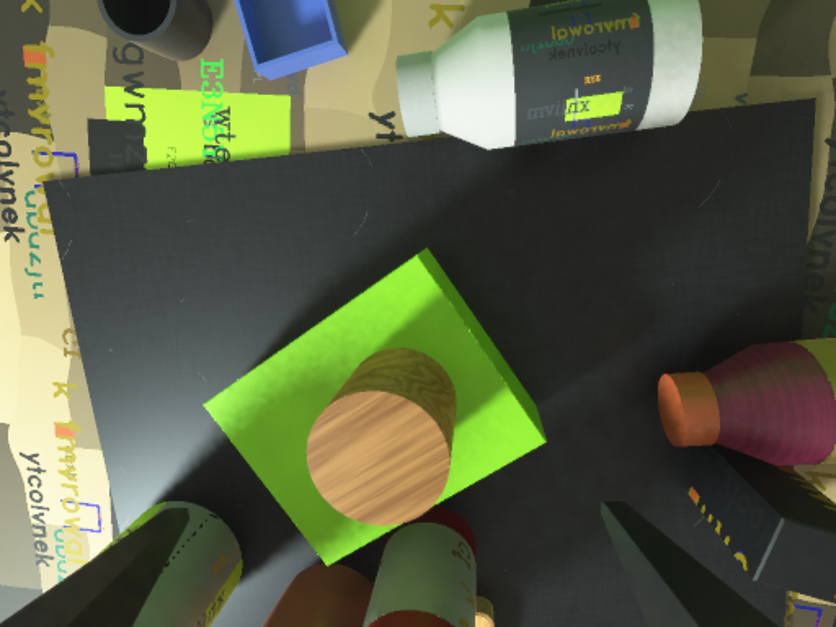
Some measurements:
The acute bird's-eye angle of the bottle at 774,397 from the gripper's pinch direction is 6 degrees.
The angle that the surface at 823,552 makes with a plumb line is 90 degrees.
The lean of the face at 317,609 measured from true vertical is 3 degrees.
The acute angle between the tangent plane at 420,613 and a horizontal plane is 89 degrees.
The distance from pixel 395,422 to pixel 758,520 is 6 inches.
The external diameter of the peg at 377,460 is 2 inches.
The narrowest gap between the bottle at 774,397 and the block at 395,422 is 2 inches.
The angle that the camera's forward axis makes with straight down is 13 degrees.
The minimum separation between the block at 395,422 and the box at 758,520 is 3 inches.
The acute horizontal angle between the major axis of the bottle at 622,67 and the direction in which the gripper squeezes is 5 degrees.
